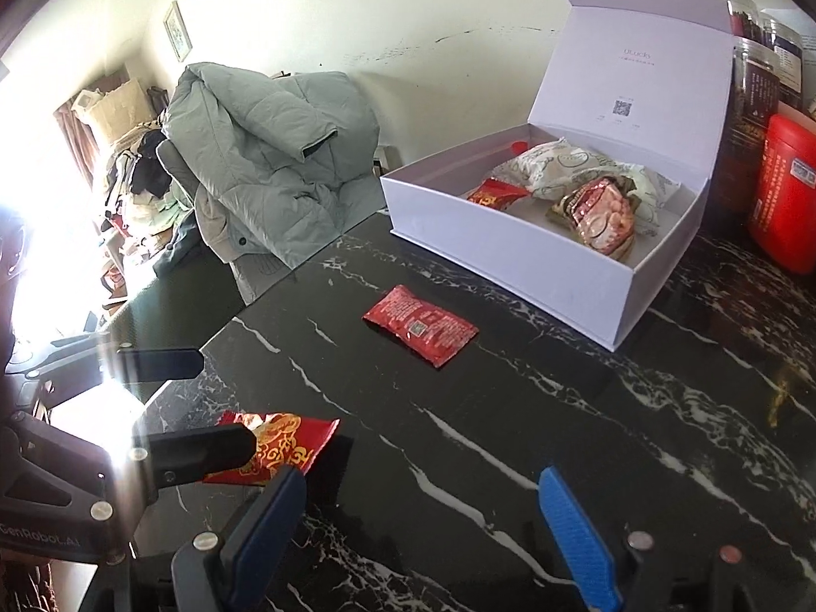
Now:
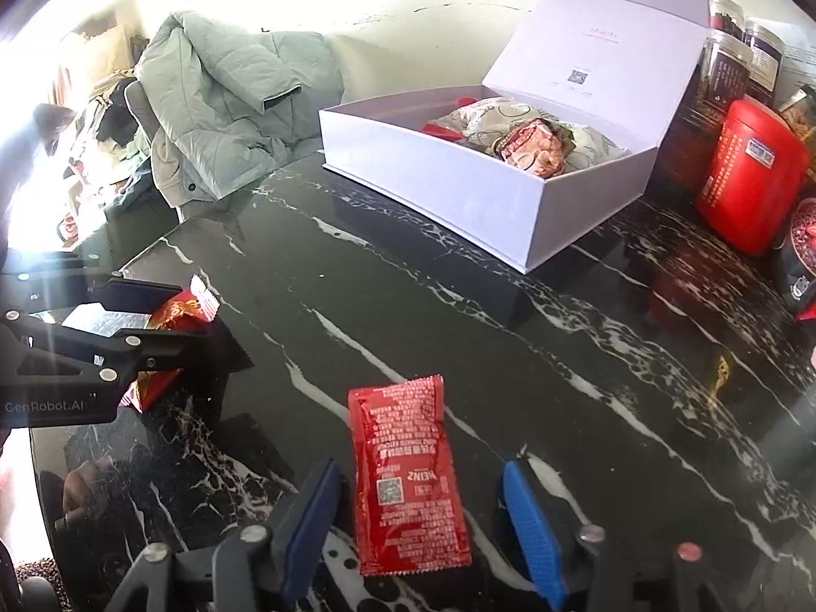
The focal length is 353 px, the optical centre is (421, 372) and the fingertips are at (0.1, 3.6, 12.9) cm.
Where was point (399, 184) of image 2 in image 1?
[480, 260]
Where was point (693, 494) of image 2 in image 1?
[756, 542]
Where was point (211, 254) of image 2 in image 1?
[298, 343]
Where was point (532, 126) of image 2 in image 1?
[600, 186]
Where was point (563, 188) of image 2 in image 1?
[645, 268]
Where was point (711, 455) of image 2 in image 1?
[773, 504]
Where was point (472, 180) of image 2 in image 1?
[560, 266]
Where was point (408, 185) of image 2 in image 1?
[490, 261]
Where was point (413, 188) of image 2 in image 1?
[496, 264]
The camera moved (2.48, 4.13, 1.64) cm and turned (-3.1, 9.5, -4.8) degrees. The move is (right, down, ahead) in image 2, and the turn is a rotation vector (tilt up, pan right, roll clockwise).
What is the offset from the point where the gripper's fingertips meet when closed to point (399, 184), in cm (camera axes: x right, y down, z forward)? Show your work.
Same point in image 1: (480, 260)
Lens distortion: too large to triangulate
Estimated depth ≈ 22.5 cm
Right of the camera ≈ -1.6 cm
Down from the camera ≈ -13.3 cm
From the fingertips = (right, down, depth) - fingertips = (-1.6, -13.3, 22.5) - (0.1, 3.6, 12.9) = (-1.7, -16.9, 9.6) cm
Would closing now pinch that exact spot? no
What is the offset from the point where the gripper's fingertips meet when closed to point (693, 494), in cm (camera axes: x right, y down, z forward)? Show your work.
Same point in image 1: (756, 542)
Lens distortion: too large to triangulate
Estimated depth ≈ 11.7 cm
Right of the camera ≈ 12.2 cm
Down from the camera ≈ 5.5 cm
From the fingertips = (right, down, depth) - fingertips = (12.2, 5.5, 11.7) - (0.1, 3.6, 12.9) = (12.1, 1.9, -1.2) cm
Would closing now pinch that exact spot? no
